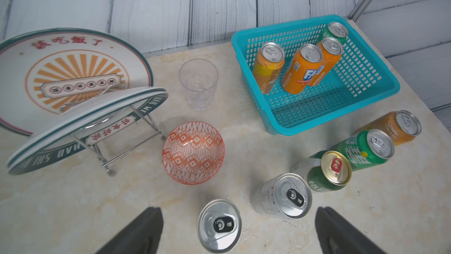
For the tool tip to get to the end orange can at x=330, y=46, move it 23 cm right, 5 cm up and 36 cm forward.
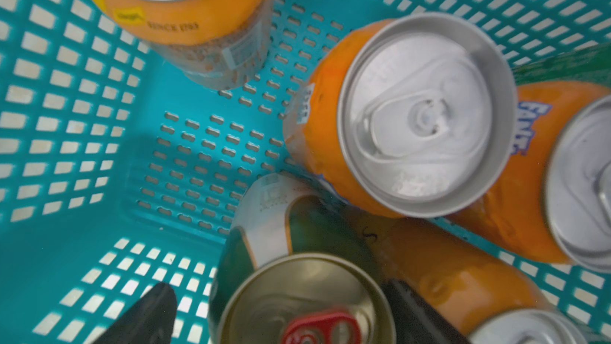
For the tool tip to get to the teal basket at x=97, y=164, move it 12 cm left, 1 cm up and 7 cm forward.
